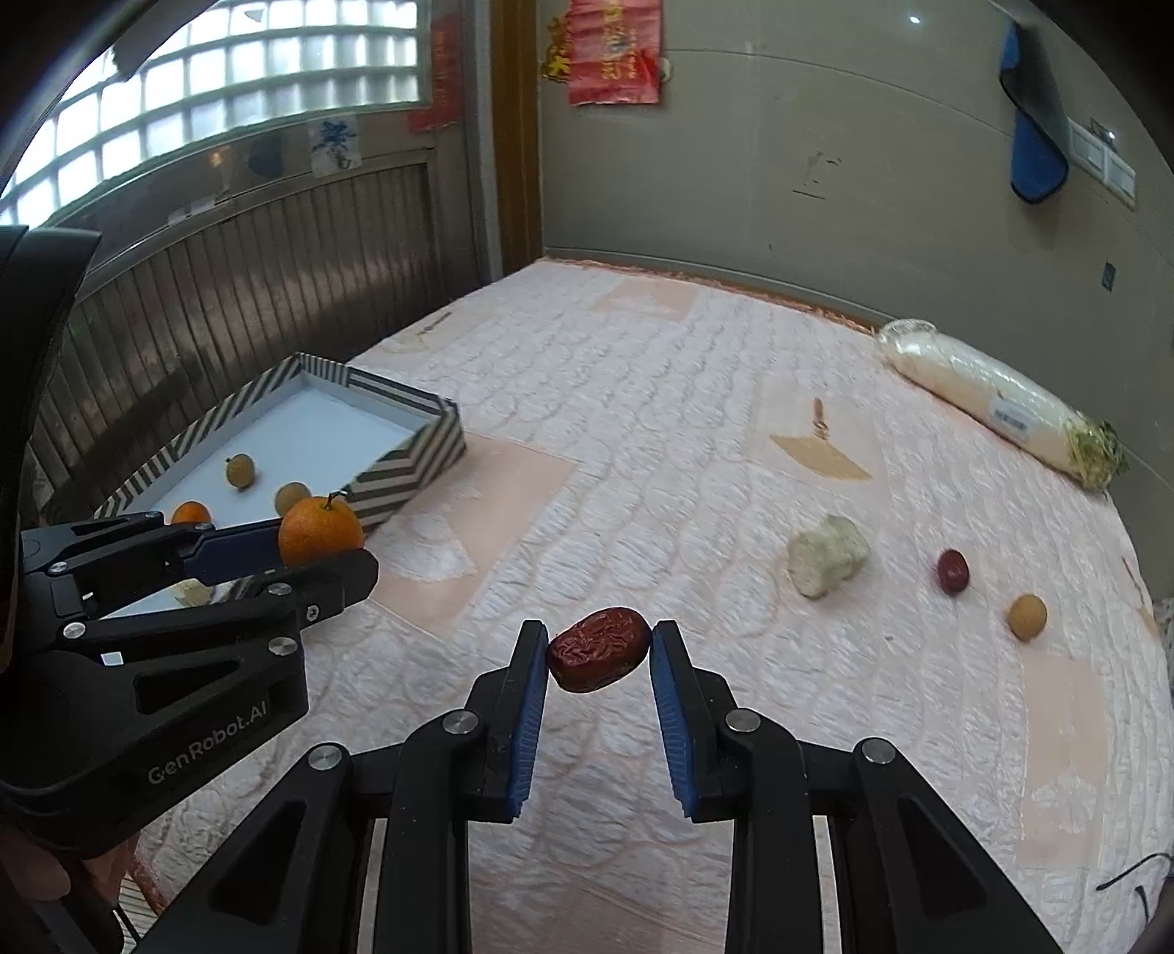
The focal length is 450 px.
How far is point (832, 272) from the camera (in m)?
0.56
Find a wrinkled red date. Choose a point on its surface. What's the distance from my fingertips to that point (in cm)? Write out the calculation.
Where the fingertips would meet: at (593, 646), depth: about 12.9 cm
Wrinkled red date: at (605, 643), depth: about 11.5 cm
Forward = object depth - fingertip depth = 11.5 - 12.9 = -1.4 cm
Right of the fingertips: about 0.3 cm
Down from the fingertips: about -0.5 cm
Total distance = sqrt(forward^2 + right^2 + down^2) = sqrt((-1.4)^2 + 0.3^2 + (-0.5)^2) = 1.5 cm
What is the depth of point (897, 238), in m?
0.47
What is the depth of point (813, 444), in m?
0.29
